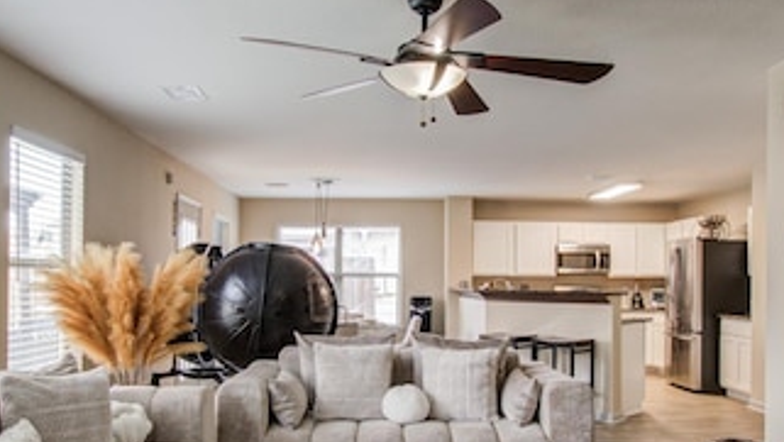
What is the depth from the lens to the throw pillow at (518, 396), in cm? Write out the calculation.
Edge pixels: (520, 368), (520, 426)
Actual size across the view ≈ 32.9 cm
Apparent size = 426 - 368 = 58 px
Focal length ≈ 640 px
Distance from the camera = focal length * actual size / apparent size = 640 * 32.9 / 58 = 363.0 cm
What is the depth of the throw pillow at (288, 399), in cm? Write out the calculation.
Edge pixels: (287, 370), (288, 428)
Actual size across the view ≈ 32.4 cm
Apparent size = sqrt((288 - 287)^2 + (428 - 370)^2) = 58 px
Distance from the camera = focal length * actual size / apparent size = 640 * 32.4 / 58 = 357.5 cm
